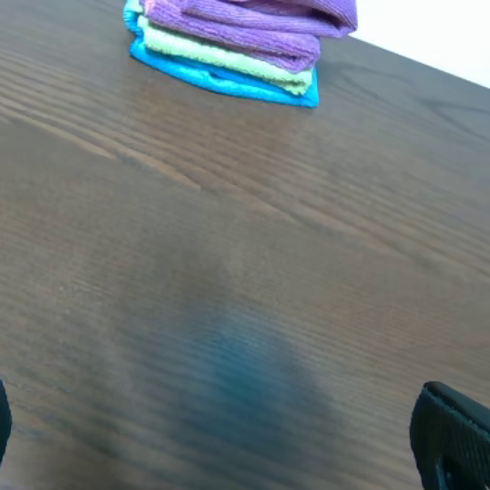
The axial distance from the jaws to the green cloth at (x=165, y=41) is 32.3 cm.
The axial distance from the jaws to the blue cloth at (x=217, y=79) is 33.2 cm.
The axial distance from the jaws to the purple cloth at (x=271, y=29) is 32.1 cm.
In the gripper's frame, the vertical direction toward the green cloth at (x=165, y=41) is up.
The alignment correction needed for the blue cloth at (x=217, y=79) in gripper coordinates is 0.9 cm to the right and 3.3 cm up.
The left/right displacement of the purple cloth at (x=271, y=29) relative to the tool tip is 5.2 cm to the right.
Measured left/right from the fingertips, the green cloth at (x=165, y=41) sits 3.3 cm to the left.
